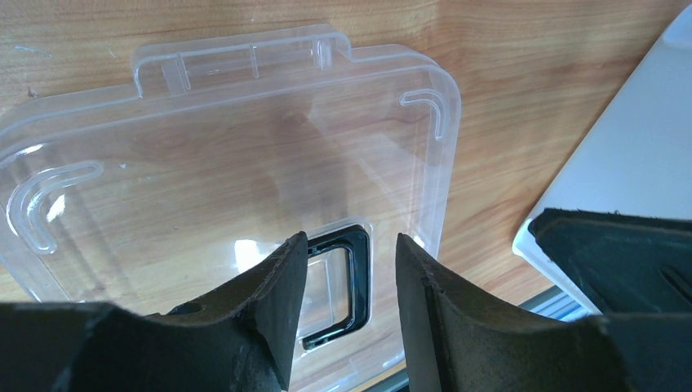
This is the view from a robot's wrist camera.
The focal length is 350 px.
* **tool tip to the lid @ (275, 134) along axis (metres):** 0.03
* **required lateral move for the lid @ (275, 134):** left
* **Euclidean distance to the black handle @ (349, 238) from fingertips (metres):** 0.02
